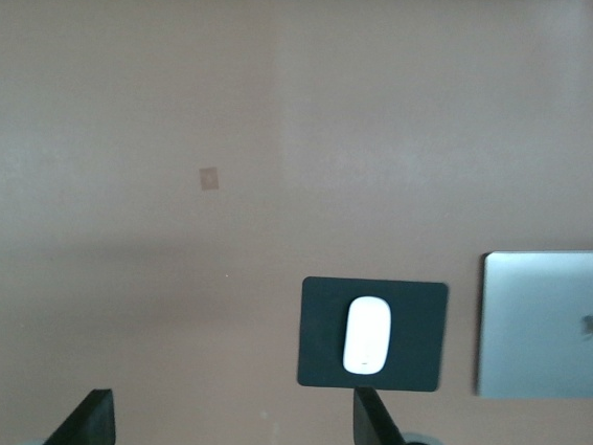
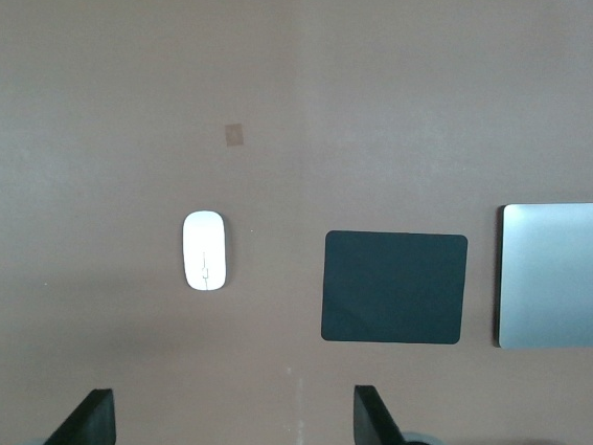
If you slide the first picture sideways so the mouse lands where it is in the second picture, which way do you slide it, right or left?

left

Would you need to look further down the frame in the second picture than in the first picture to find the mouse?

no

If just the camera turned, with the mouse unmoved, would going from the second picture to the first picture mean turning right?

no

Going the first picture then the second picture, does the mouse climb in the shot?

yes

